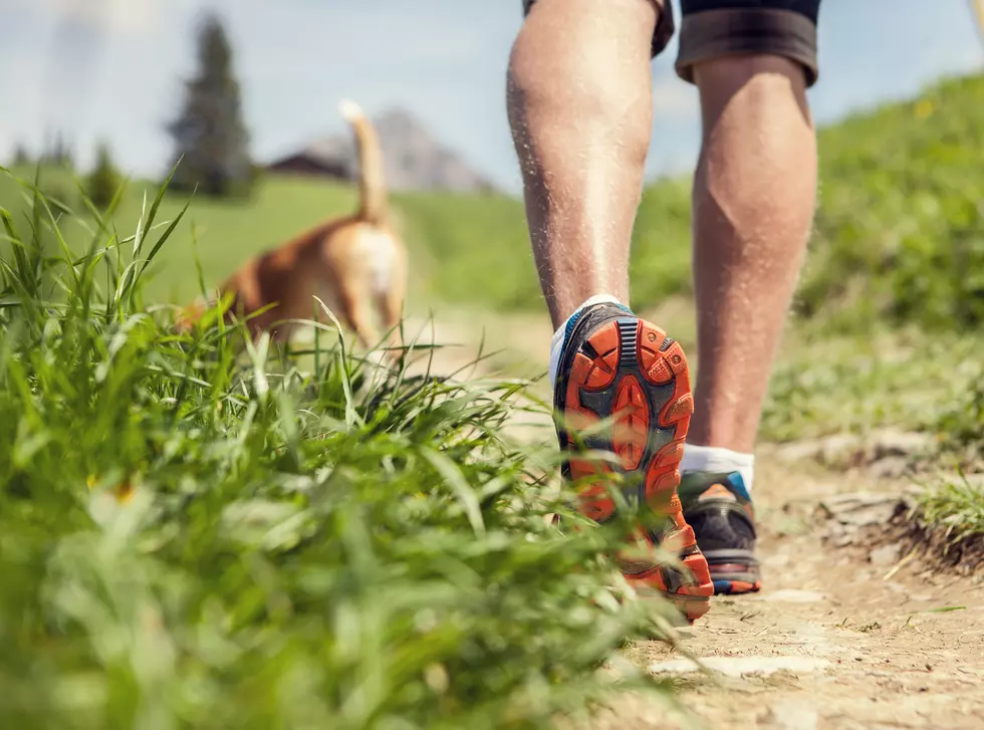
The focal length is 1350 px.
- Would you say the orange shoe sole near (642,444) is wider than 0.06m? Return a boolean.
= True
- Any idea how wide the brown dog near (330,263) is, in m? A rough figure will do.
= 0.3
- Between the orange shoe sole near (642,444) and the brown dog near (330,263), what's the distance, in m? A rough figure will do.
= 1.7
- Between the brown dog near (330,263) and the orange shoe sole near (642,444), which is at greater depth?
= brown dog
